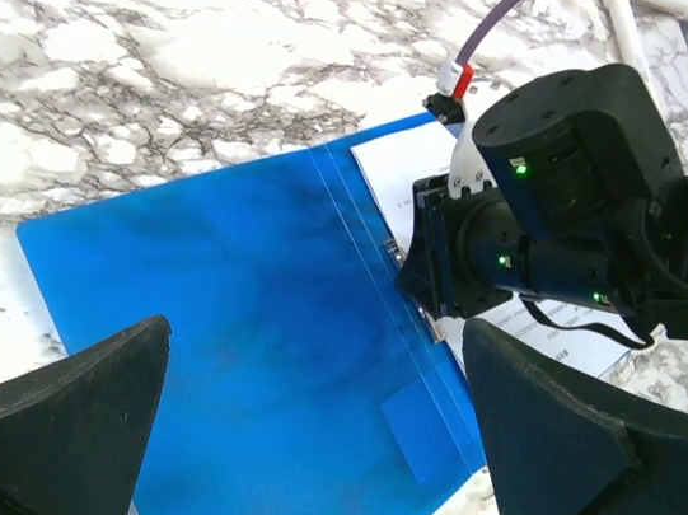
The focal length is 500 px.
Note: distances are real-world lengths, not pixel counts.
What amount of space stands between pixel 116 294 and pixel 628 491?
1.133 ft

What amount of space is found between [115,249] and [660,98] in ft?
2.43

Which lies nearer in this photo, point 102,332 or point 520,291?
point 520,291

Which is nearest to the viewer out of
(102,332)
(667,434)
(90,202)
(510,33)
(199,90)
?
(667,434)

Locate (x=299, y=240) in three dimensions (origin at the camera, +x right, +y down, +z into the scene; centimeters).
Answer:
(-3.7, -1.4, 41.7)

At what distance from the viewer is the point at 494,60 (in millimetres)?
587

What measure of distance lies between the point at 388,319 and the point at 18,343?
0.27m

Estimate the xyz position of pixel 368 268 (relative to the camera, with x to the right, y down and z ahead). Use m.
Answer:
(0.021, 0.010, 0.435)

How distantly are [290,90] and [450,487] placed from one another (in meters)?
0.37

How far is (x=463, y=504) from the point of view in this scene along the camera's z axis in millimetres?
406

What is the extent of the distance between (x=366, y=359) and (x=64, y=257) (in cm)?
23.9

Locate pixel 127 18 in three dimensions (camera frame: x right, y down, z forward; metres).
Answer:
(-0.181, -0.200, 0.415)

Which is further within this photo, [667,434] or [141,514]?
[141,514]

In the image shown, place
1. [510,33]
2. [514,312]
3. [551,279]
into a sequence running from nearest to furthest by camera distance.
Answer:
[551,279] < [514,312] < [510,33]

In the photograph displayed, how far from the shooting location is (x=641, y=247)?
0.22 m

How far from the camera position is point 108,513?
10.8 cm

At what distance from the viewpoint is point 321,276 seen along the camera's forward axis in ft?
1.36

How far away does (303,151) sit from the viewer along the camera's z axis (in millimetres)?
444

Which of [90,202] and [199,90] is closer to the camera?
[90,202]

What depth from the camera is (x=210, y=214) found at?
39.3 cm

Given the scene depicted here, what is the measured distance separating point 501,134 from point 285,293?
8.84 inches

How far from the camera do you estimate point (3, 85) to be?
1.179ft

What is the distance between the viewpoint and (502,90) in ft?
1.89
